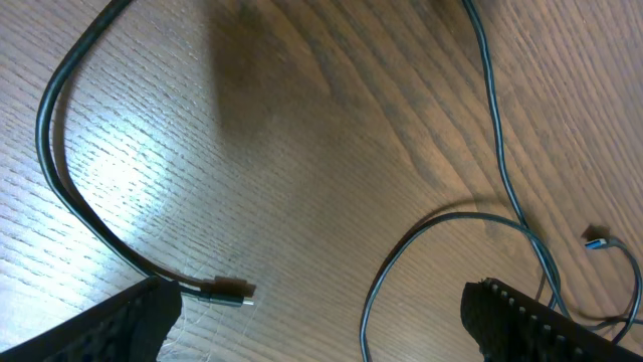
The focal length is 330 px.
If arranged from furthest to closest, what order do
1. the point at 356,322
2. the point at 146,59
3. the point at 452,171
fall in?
the point at 356,322, the point at 452,171, the point at 146,59

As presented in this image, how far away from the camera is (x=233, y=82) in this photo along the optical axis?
0.163 metres

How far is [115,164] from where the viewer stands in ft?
0.530

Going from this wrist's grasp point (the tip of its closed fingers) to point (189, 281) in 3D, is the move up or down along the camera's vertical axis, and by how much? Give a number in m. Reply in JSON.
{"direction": "down", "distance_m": 0.026}

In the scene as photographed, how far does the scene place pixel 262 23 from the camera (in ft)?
0.516

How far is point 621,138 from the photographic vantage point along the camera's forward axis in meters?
0.252

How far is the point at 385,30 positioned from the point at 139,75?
0.411 ft

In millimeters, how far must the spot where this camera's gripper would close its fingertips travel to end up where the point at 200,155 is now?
110

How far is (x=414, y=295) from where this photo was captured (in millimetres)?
251

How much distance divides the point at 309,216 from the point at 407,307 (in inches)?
4.67

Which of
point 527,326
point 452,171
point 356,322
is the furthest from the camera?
point 356,322

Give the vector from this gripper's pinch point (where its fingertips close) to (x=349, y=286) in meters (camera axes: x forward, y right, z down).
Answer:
(0.135, 0.019, 0.040)

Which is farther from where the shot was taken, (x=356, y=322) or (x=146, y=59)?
(x=356, y=322)

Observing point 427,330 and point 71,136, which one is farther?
point 427,330

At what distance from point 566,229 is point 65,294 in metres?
0.361

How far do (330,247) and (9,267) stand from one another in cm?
17.1

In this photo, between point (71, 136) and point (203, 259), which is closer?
point (71, 136)

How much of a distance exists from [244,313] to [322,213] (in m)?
0.085

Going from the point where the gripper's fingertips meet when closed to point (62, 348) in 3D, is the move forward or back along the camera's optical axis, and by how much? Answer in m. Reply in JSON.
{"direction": "back", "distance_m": 0.035}

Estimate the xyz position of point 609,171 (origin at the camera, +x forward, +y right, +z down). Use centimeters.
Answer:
(26.2, 23.2, -0.8)

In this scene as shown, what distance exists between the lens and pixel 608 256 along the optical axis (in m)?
0.304

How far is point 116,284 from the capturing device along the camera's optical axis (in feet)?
0.600

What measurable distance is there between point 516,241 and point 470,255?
0.044 meters

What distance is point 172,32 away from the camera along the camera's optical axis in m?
0.148

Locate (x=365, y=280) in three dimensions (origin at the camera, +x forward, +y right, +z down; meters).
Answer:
(0.233, 0.029, 0.070)

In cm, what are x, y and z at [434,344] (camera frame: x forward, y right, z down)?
(28.0, 9.6, 14.1)

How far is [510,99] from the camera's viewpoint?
21.1 centimetres
